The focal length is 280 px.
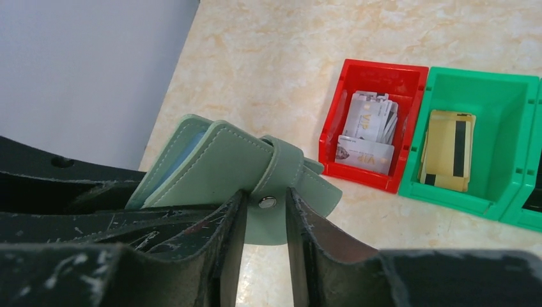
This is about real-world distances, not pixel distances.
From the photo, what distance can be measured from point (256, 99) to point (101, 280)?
54.6 cm

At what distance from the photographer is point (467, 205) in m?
0.356

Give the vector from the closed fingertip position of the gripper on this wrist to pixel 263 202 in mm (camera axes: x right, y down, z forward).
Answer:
(0, 4, -2)

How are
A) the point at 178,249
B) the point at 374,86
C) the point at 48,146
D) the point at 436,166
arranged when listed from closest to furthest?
the point at 178,249
the point at 436,166
the point at 374,86
the point at 48,146

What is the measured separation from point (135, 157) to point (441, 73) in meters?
0.636

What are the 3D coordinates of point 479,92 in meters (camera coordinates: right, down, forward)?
(0.291, -0.088, 0.383)

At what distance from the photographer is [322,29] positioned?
55.6 cm

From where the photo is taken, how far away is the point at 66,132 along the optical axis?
516mm

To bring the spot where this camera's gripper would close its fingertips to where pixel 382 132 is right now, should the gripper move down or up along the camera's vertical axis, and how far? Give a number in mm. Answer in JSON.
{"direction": "up", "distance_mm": 57}

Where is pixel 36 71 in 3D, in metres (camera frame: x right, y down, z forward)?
(-0.394, -0.141, 0.458)

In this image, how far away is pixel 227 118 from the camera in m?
0.573

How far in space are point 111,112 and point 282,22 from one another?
414mm

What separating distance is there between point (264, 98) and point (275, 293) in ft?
1.167

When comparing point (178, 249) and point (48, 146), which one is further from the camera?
point (48, 146)

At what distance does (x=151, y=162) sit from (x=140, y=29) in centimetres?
29.9

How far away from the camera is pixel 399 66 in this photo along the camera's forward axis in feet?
1.310

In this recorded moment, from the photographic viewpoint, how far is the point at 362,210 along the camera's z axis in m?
0.435

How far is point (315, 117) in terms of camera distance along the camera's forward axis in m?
0.506

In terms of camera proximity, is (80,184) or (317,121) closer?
(80,184)

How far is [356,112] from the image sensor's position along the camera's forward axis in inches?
17.96

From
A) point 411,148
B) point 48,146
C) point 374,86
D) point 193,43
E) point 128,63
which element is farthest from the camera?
point 193,43

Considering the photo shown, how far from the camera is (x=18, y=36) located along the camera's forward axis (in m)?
0.432

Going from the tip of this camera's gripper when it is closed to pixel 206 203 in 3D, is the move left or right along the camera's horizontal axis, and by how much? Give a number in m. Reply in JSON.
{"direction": "left", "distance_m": 0.028}

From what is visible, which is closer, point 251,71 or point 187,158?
point 187,158

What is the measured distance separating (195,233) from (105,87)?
59.9cm

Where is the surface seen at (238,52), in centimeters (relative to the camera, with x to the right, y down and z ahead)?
(-7.2, -23.0, 61.4)

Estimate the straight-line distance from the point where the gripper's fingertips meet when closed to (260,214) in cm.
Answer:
1.4
